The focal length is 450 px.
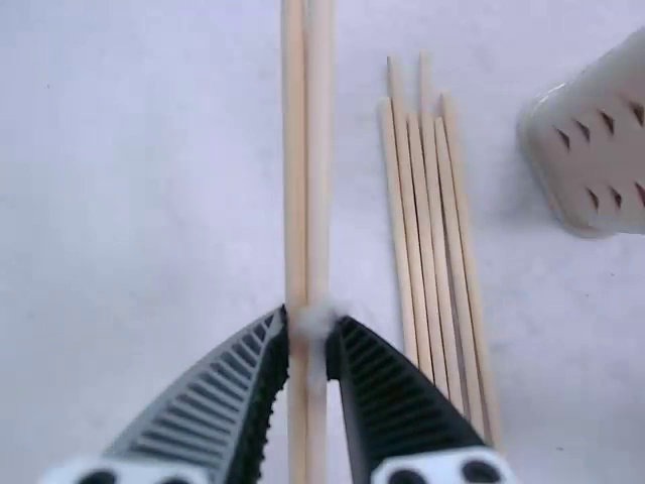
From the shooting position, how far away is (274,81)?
0.219 metres

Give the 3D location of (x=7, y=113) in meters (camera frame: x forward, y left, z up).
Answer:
(0.231, 0.160, 0.066)

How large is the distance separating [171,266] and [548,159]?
7.22 inches

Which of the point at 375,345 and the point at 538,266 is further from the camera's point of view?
the point at 538,266

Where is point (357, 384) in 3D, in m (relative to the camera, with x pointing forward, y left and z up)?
(0.103, -0.008, -0.032)

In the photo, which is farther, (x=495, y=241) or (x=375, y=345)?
(x=495, y=241)

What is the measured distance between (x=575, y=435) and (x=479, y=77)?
172 mm

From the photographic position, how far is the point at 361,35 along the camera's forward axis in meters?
0.215

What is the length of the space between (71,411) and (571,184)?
0.264 m

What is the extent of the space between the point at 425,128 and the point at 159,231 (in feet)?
0.456

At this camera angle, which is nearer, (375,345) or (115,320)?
(375,345)

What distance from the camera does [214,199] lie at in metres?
0.224

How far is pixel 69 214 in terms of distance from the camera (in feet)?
0.758

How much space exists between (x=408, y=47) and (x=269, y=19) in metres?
0.068

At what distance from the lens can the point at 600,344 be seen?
0.209 metres

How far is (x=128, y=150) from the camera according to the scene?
227 millimetres

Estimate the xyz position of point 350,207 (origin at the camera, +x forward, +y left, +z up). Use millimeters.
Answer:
(218, -13, 17)

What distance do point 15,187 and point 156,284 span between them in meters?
0.089

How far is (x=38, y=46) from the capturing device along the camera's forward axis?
0.228m

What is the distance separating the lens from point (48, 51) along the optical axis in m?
0.228

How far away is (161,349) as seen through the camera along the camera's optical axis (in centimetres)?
22.9
